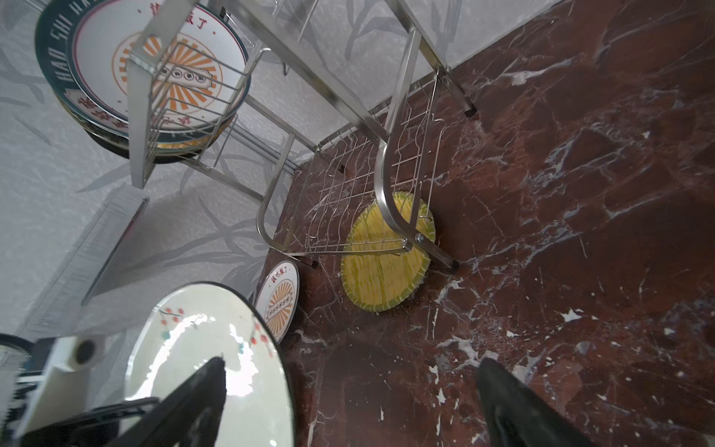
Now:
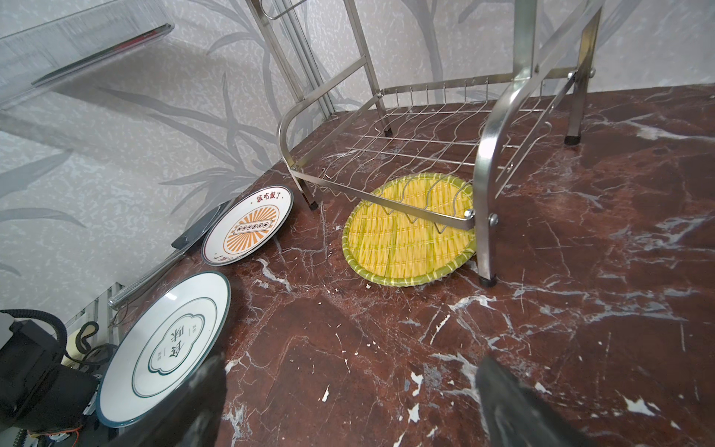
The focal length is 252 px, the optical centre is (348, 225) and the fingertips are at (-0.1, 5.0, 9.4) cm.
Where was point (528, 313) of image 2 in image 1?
[486, 279]
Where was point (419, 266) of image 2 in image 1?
[403, 281]
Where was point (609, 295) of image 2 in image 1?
[531, 237]
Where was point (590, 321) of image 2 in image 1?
[525, 265]
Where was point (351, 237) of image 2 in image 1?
[349, 281]
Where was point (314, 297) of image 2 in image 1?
[345, 342]
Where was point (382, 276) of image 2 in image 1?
[380, 304]
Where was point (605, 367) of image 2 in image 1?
[544, 296]
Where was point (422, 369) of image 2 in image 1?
[434, 360]
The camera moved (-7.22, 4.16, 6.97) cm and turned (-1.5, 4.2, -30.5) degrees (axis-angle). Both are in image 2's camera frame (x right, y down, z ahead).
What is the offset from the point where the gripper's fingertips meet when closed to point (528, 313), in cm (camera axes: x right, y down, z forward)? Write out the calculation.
Same point in image 1: (486, 279)
Lens distortion: small
Without the rotation = (486, 279) rotated by (1.5, -4.2, 30.5) degrees = (420, 326)
Shift in x = 420 - 528 = -108 px
Pixels from centre = 420 - 348 = 72 px
Depth = (focal length * move right - pixels from centre * move ahead) / shift = (252 * (-7.22) - 72 * 6.97) / (-108) = (-1819.44 - 501.84) / (-108) = -2321.28 / (-108) = 21.5 cm
Right of the camera: about 15.5 cm
Down from the camera: about 7.1 cm
Offset = (right, down, depth) - fingertips = (15.5, 7.1, 21.5) - (-0.1, 5.0, 9.4) = (15.6, 2.1, 12.1) cm
Would closing now pinch that exact spot? no
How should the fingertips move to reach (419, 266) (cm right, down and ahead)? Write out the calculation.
Same point in image 1: (403, 281)
Lens distortion: small
Without the rotation = (403, 281) rotated by (1.5, -4.2, 30.5) degrees = (351, 289)
Shift in x = 351 - 419 = -68 px
Pixels from centre = 351 - 348 = 3 px
Depth = (focal length * move right - pixels from centre * move ahead) / shift = (252 * (-7.22) - 3 * 6.97) / (-68) = (-1819.44 - 20.91) / (-68) = -1840.35 / (-68) = 27.1 cm
Right of the camera: about 7.7 cm
Down from the camera: about 4.2 cm
Offset = (right, down, depth) - fingertips = (7.7, 4.2, 27.1) - (-0.1, 5.0, 9.4) = (7.8, -0.8, 17.7) cm
Would closing now pinch that exact spot? no
